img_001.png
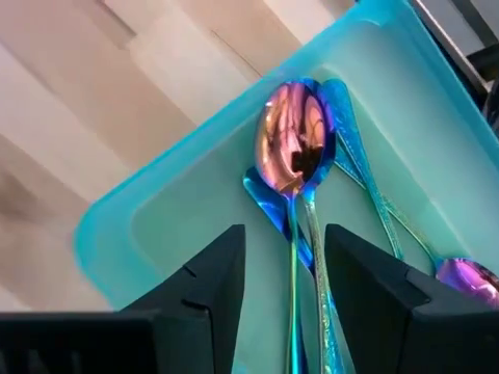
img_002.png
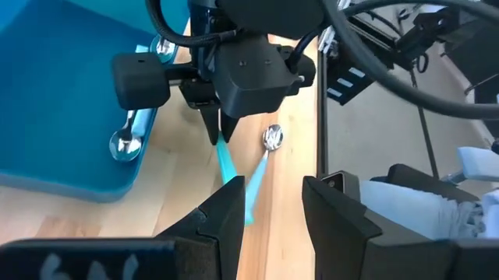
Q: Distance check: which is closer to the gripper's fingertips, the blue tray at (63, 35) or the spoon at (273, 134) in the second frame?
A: spoon
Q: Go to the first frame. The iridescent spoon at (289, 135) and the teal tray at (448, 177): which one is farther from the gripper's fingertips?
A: teal tray
